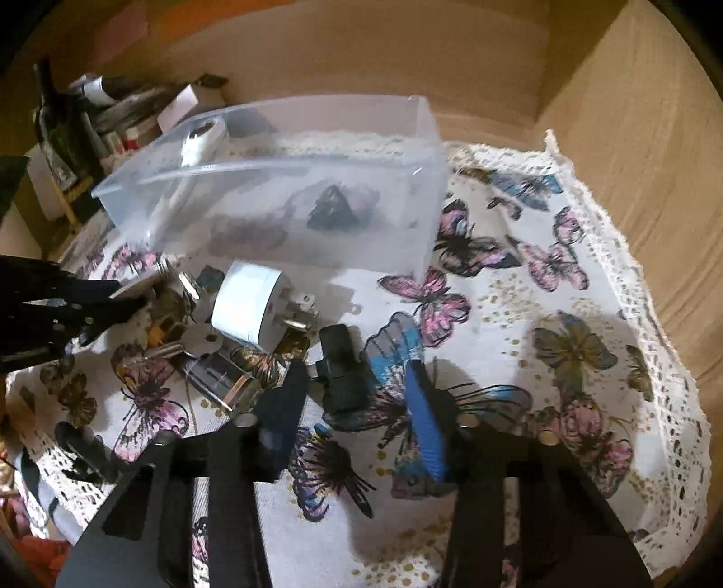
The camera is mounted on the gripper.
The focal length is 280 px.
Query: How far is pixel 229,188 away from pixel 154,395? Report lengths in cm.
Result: Estimated: 12.1 cm.
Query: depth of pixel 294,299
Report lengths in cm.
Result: 13.3 cm, roughly.
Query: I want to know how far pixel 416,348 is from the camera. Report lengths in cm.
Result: Somewhere near 13.8 cm.
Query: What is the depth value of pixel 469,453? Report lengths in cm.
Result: That's 6.3 cm.
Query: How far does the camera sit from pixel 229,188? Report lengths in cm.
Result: Maybe 12.9 cm.
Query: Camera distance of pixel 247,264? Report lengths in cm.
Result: The camera is 12.8 cm from pixel 247,264.
